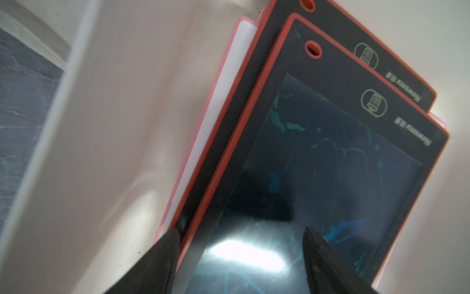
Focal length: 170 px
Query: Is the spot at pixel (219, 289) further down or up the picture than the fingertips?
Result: Down.
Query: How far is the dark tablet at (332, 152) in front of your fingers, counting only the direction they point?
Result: 2.9 centimetres.
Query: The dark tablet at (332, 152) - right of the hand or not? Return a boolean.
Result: True
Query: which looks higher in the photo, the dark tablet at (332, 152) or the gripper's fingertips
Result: The dark tablet at (332, 152).
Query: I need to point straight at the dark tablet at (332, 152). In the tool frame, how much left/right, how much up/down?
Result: 6.0 centimetres right / 3.7 centimetres up.
